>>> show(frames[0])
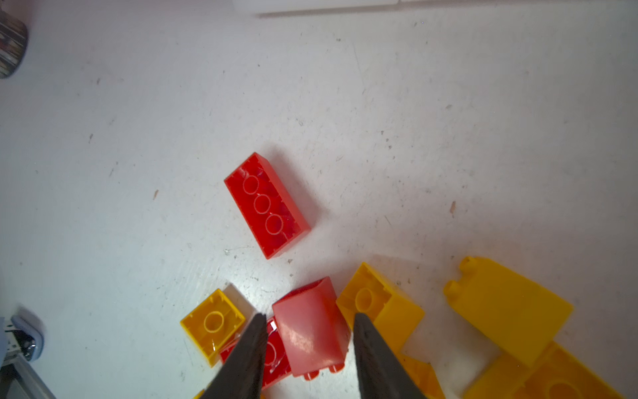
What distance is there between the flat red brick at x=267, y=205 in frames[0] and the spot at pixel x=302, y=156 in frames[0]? 0.046 m
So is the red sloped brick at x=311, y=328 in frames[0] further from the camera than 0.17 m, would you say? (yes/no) no
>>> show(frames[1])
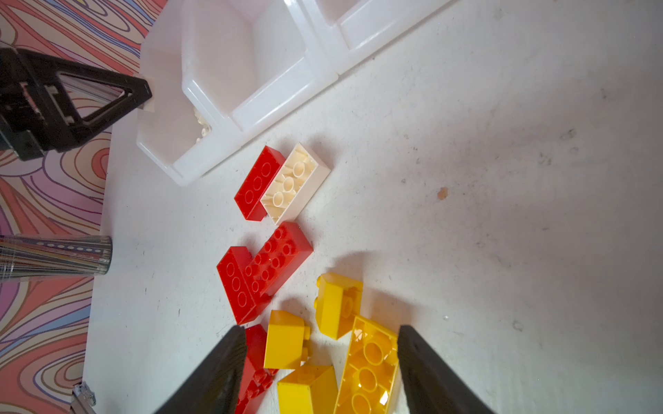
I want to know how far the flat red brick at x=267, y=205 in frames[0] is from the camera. 0.158 m
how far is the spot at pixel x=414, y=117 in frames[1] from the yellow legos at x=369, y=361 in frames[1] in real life 0.158 m
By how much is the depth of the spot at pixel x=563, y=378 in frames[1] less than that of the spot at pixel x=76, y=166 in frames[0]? 0.143 m
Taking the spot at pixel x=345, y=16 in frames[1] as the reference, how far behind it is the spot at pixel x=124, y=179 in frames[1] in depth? 0.380 m
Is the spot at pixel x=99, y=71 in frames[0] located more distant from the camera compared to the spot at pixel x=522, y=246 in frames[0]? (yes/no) yes
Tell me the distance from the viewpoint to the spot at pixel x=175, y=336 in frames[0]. 0.189 m
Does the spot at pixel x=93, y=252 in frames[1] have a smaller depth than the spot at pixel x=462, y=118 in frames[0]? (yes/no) no
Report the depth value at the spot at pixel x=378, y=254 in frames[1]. 0.171 m
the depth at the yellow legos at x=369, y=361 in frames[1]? 0.145 m
